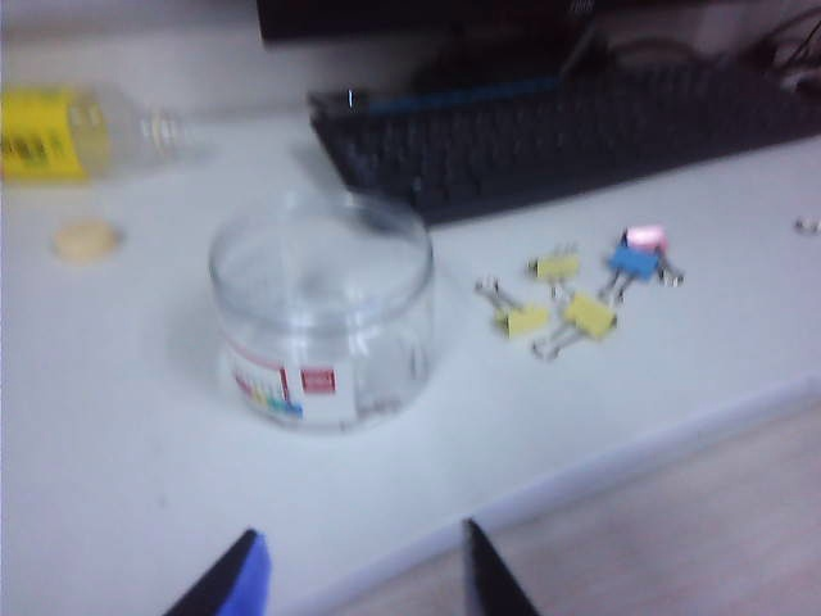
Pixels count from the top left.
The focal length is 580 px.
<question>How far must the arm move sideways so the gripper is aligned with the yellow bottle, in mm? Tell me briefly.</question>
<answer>242 millimeters left, approximately.</answer>
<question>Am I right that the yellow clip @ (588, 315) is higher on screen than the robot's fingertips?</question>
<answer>Yes.</answer>
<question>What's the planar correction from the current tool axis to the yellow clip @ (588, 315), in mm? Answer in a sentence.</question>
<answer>Move 98 millimeters right and 77 millimeters down.</answer>
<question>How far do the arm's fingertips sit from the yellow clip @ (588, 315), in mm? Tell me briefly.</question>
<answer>Approximately 246 millimeters.</answer>
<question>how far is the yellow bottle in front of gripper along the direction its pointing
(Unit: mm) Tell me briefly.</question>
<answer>347 millimeters along the approach axis.</answer>
